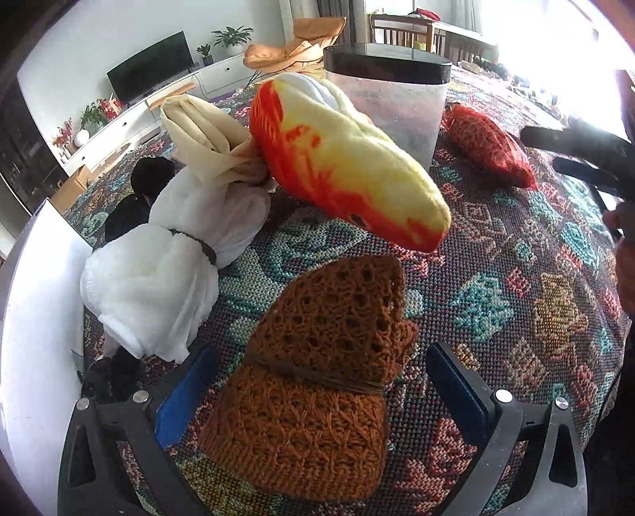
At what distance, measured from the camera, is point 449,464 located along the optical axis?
3.66 inches

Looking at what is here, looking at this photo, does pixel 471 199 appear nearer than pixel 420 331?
No

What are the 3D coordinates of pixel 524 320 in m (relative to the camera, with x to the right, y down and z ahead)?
(0.147, 0.034, 0.128)

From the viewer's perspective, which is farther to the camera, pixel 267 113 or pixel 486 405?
pixel 267 113

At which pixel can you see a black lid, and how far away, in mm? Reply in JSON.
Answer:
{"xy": [390, 67], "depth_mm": 94}

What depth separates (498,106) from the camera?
320 millimetres

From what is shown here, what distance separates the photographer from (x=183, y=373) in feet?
0.26

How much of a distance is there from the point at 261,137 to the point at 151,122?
107.16 inches

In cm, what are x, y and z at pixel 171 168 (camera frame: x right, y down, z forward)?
(-15.9, -11.1, 20.8)

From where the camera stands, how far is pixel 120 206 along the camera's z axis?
0.555 ft

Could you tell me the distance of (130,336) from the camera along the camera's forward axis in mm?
95

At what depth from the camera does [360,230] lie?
180 mm

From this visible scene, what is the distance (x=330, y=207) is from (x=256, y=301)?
0.284 ft

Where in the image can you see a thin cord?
(322,377)

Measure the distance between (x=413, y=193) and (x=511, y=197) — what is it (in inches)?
8.29

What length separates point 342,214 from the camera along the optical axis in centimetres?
9.9

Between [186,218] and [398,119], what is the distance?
0.466 feet

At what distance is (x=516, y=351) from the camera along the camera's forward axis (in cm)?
11.9

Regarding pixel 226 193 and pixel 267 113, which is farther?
pixel 226 193

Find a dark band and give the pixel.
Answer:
[208,252]
